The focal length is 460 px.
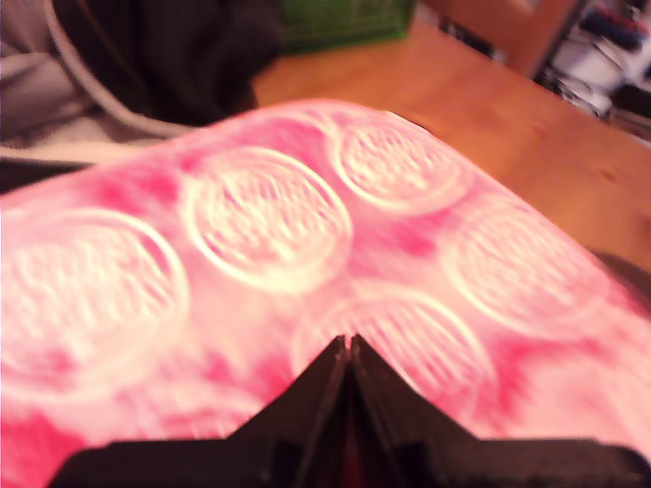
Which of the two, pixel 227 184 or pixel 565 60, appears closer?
pixel 227 184

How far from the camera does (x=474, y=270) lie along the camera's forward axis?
0.486ft

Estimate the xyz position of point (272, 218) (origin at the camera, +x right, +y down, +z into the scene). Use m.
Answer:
(-0.020, -0.011, 0.156)

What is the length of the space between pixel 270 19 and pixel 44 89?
0.13 meters

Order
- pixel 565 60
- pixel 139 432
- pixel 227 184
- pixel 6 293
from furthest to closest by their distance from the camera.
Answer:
pixel 565 60
pixel 227 184
pixel 6 293
pixel 139 432

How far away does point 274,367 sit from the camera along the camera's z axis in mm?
118

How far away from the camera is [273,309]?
131mm

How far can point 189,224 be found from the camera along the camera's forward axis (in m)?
0.15

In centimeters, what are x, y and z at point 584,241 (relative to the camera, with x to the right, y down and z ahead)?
(16.7, -0.5, 30.6)

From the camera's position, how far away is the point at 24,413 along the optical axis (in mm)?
106

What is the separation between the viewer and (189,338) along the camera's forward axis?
0.12 metres

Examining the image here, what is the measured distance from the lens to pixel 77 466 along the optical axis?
0.06 m

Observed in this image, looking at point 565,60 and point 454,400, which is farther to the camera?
point 565,60

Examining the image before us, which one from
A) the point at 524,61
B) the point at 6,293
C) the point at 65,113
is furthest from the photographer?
the point at 524,61

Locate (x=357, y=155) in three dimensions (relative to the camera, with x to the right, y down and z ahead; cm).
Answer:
(1.0, -3.7, 18.1)

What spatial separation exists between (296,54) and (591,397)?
1.131ft

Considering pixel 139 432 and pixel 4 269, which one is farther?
pixel 4 269

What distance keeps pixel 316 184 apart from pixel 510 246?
0.07 meters

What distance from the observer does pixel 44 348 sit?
0.12 meters

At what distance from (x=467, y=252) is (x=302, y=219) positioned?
0.06m

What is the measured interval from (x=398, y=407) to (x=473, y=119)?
1.081 feet

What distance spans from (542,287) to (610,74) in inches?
52.59

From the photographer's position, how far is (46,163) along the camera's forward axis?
232 mm
